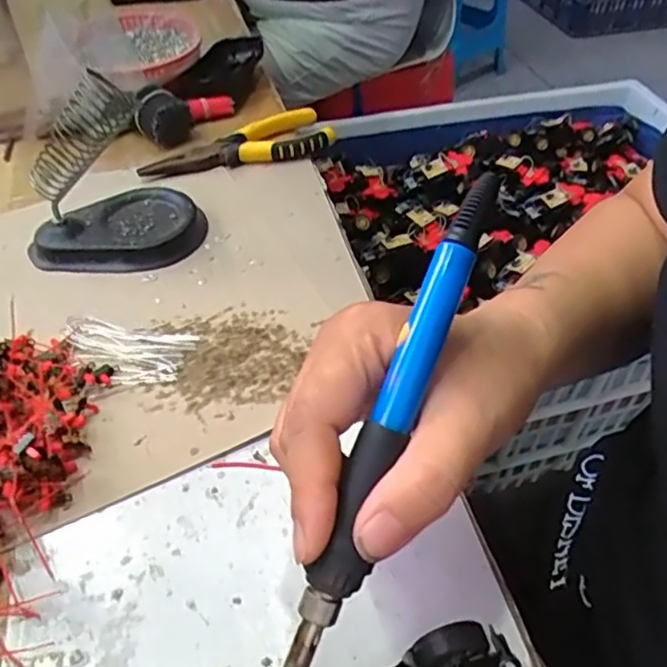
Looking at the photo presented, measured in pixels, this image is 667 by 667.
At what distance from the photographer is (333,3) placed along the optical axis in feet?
3.280

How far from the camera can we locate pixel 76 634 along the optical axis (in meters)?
0.268

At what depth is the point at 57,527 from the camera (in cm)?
30.1

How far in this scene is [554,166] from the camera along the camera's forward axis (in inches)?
47.18

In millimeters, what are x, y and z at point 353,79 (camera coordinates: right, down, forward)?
(36, -466, 1158)

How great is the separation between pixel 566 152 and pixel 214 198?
0.937 meters

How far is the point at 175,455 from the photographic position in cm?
32.3

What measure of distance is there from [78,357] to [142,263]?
8.7 cm

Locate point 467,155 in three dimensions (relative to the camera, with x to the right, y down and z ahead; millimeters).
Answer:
(246, -326, 1152)

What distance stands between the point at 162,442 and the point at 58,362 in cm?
8.6

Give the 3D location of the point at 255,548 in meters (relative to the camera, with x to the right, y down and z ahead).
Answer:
(-0.036, 0.100, 0.292)

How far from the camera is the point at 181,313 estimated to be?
0.397 meters

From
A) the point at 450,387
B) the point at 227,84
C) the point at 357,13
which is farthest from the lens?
the point at 357,13

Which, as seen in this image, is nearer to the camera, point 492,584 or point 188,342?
point 492,584

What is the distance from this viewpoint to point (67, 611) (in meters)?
0.274

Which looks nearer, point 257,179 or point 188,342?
point 188,342

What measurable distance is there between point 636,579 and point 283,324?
0.229m

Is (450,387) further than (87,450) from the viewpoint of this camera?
No

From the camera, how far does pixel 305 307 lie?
0.401 meters

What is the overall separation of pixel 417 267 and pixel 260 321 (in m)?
0.571

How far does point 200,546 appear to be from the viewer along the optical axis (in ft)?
0.962

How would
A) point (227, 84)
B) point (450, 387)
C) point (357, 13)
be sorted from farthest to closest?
point (357, 13) → point (227, 84) → point (450, 387)

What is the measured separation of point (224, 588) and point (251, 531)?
0.028m
